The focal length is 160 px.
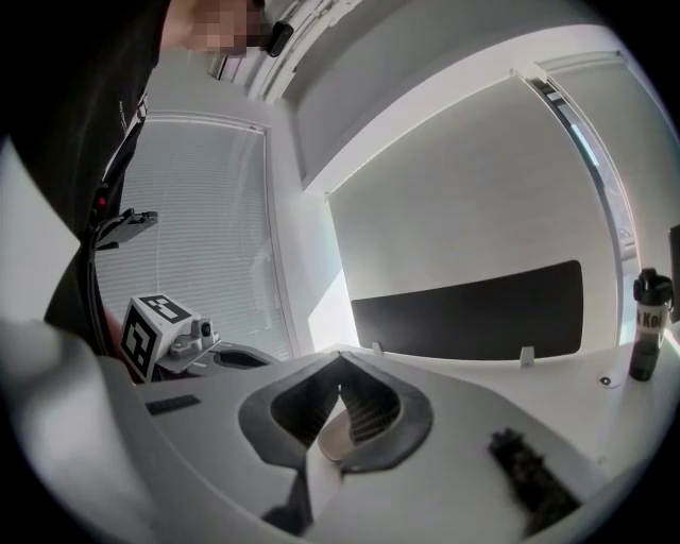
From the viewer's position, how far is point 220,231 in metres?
0.686

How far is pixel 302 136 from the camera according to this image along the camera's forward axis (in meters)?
1.109

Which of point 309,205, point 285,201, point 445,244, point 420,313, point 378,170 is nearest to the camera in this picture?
point 420,313

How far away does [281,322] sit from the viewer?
783mm

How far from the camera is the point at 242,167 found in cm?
81.2

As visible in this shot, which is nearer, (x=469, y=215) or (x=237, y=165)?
(x=469, y=215)

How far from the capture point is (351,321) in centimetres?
103.3

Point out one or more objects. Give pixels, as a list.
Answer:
- case (338,436)

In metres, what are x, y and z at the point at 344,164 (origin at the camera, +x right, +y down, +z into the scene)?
(0.012, -0.645, 0.860)

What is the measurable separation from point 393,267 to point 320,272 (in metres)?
0.448

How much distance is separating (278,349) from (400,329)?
1.972 ft

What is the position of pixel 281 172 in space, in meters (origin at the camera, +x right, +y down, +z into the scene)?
(-0.432, -0.685, 0.970)

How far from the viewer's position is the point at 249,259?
0.755m

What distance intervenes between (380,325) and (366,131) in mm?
930

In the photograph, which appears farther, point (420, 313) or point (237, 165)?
point (237, 165)

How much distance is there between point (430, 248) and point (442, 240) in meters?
0.059

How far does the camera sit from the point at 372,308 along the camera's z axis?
64.9 centimetres

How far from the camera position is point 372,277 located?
871 millimetres
